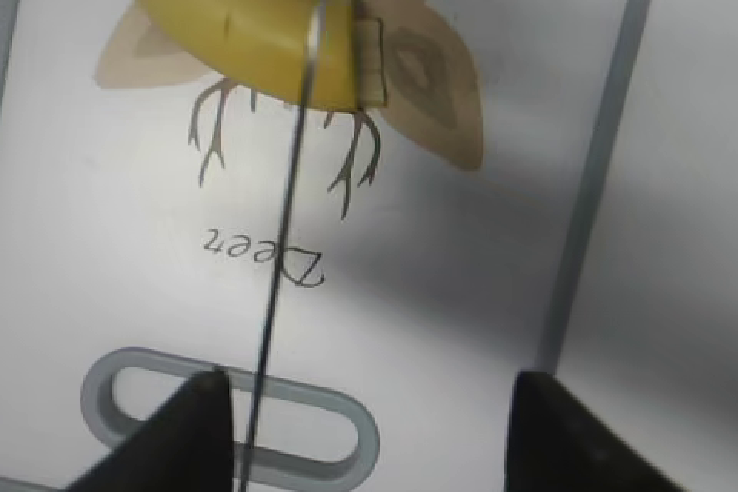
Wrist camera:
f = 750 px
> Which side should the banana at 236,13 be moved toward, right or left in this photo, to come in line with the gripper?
Right
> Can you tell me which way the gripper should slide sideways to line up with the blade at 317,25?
Left
